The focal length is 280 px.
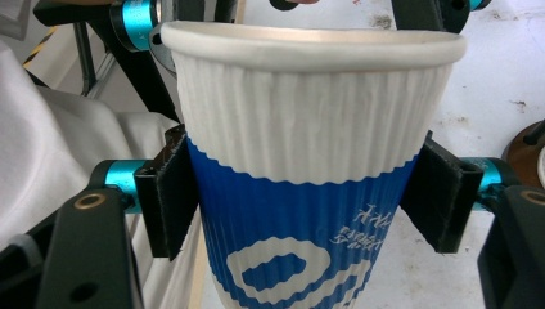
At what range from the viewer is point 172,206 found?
0.269ft

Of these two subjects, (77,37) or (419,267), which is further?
(77,37)

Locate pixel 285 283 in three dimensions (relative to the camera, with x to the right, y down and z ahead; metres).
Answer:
(0.004, 0.038, 0.082)

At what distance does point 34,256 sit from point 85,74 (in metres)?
1.618

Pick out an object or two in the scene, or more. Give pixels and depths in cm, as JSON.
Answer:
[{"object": "cup", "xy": [309, 148], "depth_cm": 6.0}]

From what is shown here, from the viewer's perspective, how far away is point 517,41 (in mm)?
269

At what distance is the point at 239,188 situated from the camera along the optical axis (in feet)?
0.230

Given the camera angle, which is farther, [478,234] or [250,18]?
[250,18]

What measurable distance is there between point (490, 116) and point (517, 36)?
10.9cm

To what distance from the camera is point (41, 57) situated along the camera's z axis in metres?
1.429

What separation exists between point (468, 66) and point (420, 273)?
20.2 centimetres

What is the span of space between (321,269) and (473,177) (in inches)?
1.85

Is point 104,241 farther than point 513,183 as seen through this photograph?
No

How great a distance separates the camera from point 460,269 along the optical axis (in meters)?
0.179

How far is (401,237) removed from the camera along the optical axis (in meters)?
0.195

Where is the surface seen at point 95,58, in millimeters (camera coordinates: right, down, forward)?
(-948, -511, 1487)

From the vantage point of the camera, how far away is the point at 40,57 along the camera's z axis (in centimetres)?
142.7

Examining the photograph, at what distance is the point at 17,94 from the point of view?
9.71 inches
